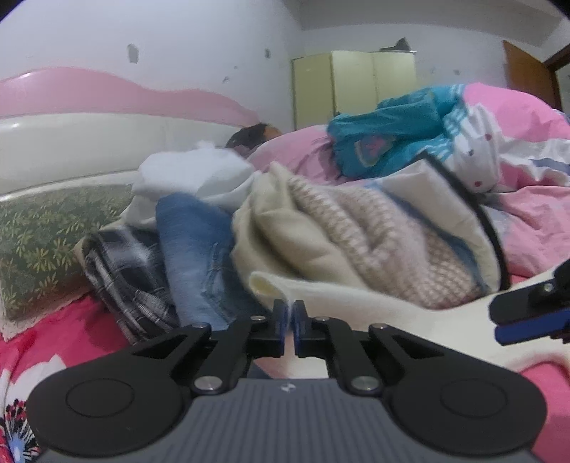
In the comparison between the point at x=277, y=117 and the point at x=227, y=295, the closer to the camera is the point at x=227, y=295.
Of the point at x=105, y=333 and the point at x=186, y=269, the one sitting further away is the point at x=105, y=333.
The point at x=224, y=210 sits 26.1 cm from the camera.
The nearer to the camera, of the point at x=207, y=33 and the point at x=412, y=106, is the point at x=412, y=106.
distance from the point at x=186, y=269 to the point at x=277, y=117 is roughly 191.0 cm
